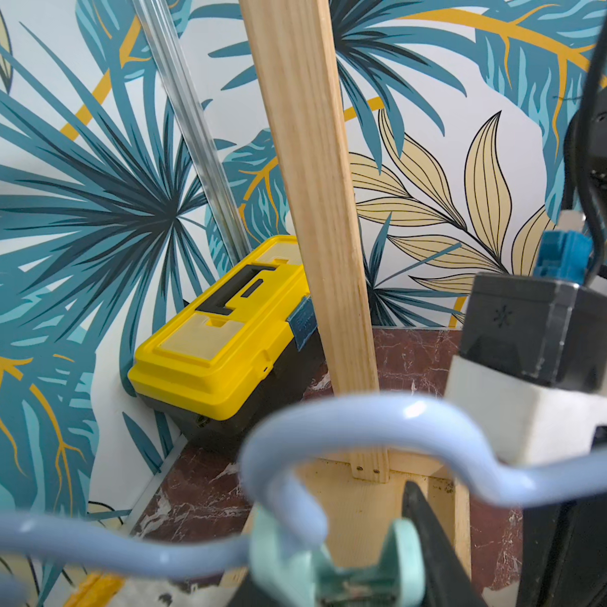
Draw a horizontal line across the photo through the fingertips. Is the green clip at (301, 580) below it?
Yes.
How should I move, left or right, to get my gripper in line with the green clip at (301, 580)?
Left, no doubt.
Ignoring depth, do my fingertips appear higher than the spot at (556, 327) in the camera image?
No.
